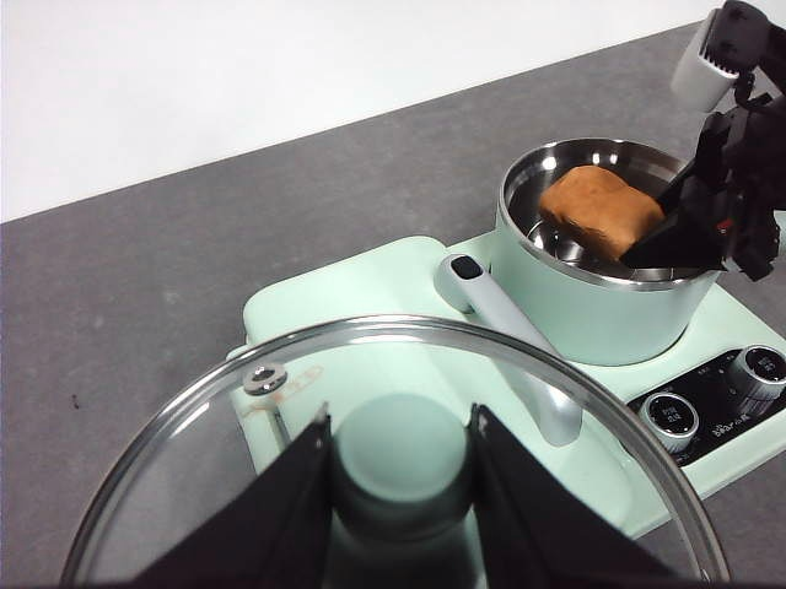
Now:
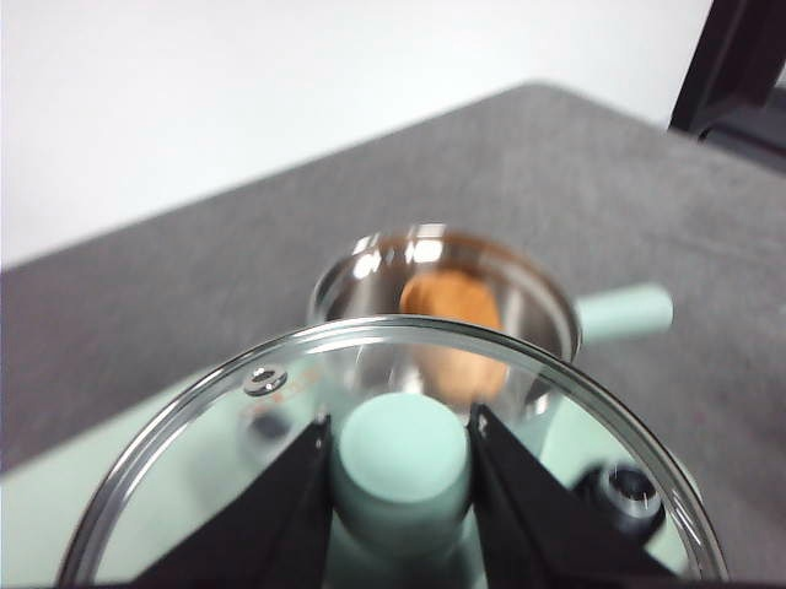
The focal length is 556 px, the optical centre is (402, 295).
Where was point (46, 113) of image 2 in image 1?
[285, 25]
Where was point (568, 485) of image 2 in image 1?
[705, 363]
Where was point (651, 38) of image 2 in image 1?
out of view
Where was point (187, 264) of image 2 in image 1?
[379, 164]
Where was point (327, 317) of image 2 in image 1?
[513, 198]
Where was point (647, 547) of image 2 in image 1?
[771, 419]
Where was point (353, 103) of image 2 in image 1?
[534, 27]
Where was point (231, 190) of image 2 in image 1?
[415, 105]
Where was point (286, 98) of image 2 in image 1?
[475, 20]
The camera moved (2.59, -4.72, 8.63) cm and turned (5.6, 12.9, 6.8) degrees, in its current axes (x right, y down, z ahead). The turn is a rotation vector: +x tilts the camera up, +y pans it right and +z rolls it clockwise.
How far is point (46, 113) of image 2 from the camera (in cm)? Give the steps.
In image 1: (285, 25)
Lens distortion: small
With the camera's turn undone = (285, 25) rotated by (-5.6, -12.9, -6.8) degrees = (123, 94)
Disparity in x = 123 - 46 = 77 px
Pixels from centre = 123 - 402 = -279 px
Depth = (focal length × move right - pixels from centre × move ahead) / disparity = (556 × 2.59 - (-279) × 8.63) / 77 = (1440.04 - (-2407.77)) / 77 = 3847.81 / 77 = 50.0 cm
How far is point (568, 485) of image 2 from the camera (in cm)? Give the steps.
In image 1: (705, 363)
Lens distortion: small
With the camera's turn undone = (705, 363) rotated by (-5.6, -12.9, -6.8) degrees = (569, 384)
Disparity in y = 384 - 485 = -101 px
Pixels from centre = 384 - 295 = 89 px
Depth = (focal length × move down - pixels from centre × move ahead) / disparity = (556 × (-4.72) - 89 × 8.63) / (-101) = (-2624.32 - 768.07) / (-101) = -3392.39 / (-101) = 33.6 cm
